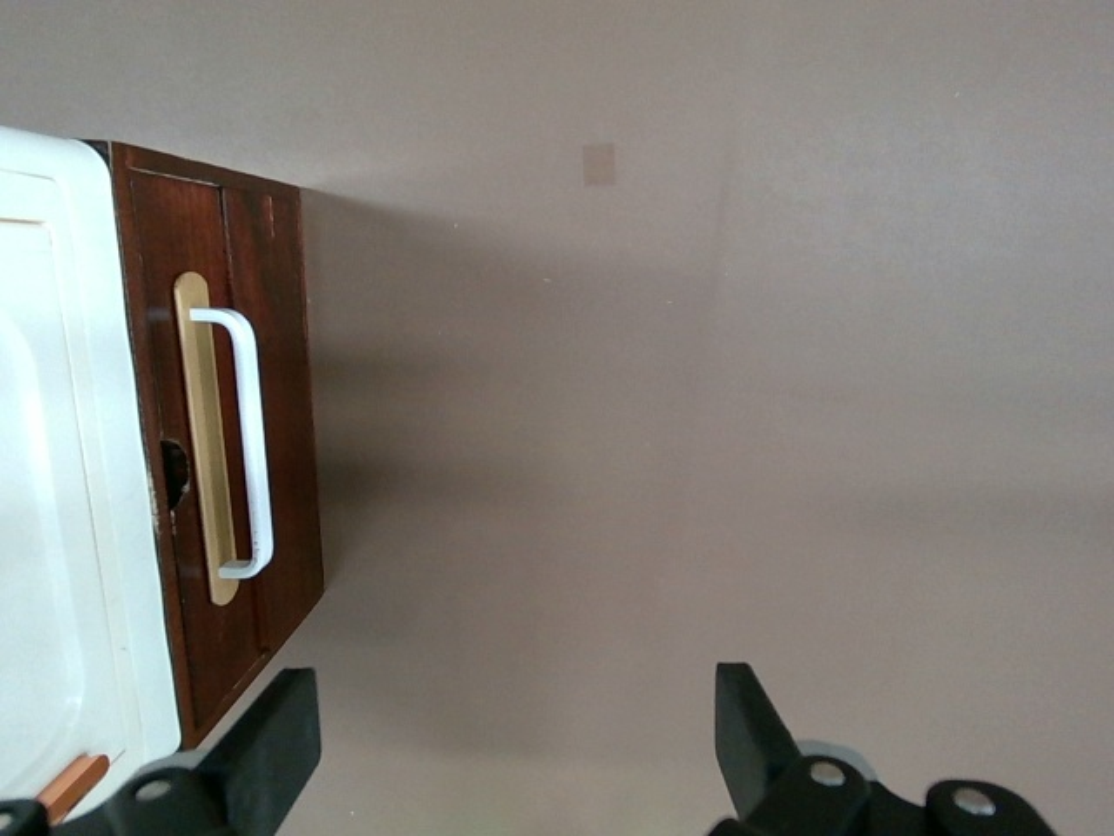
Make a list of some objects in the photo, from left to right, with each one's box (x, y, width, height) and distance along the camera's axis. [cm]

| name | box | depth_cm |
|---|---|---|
| white plastic tray | [0, 129, 179, 679] | 32.8 |
| dark brown wooden cabinet | [94, 143, 230, 604] | 44.1 |

